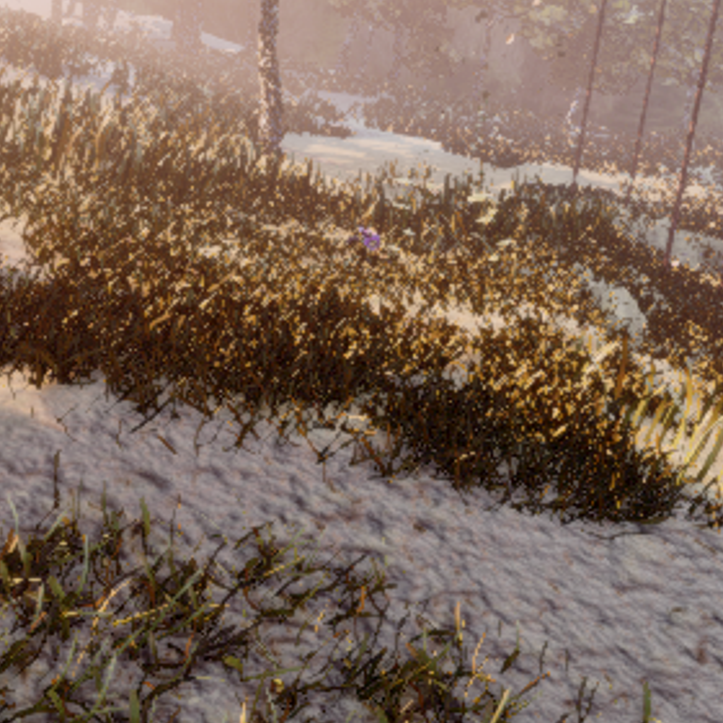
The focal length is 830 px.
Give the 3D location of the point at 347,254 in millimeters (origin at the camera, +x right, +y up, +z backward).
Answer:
(-231, 2329, -17445)

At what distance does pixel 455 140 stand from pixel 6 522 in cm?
3962

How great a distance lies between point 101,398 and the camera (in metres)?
6.95

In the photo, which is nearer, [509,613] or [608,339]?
[509,613]

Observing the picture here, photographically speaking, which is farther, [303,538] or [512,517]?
[512,517]

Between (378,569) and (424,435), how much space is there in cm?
187

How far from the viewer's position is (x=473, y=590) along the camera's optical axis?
5.51m

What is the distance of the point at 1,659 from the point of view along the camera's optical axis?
411 cm

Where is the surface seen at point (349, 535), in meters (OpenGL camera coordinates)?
(-0.04, -1.14, -5.81)

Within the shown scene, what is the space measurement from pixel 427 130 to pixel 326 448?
144ft

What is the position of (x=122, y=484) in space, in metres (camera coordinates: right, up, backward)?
(-1.53, -0.76, -5.78)

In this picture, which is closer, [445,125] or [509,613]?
[509,613]

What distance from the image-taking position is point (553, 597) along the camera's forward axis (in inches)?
221

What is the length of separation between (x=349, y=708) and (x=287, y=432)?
314 centimetres

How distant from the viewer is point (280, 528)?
5.71 m

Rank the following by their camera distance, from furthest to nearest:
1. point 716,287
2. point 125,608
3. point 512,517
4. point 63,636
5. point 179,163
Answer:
1. point 716,287
2. point 179,163
3. point 512,517
4. point 125,608
5. point 63,636

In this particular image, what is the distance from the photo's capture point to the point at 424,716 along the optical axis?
417cm

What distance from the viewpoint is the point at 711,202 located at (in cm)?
3575

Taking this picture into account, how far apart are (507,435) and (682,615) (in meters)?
2.38

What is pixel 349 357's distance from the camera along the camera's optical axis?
8553 mm

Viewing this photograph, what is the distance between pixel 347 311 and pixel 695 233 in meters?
20.6

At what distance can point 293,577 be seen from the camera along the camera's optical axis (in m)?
5.21

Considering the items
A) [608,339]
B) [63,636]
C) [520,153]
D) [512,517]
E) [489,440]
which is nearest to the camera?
[63,636]
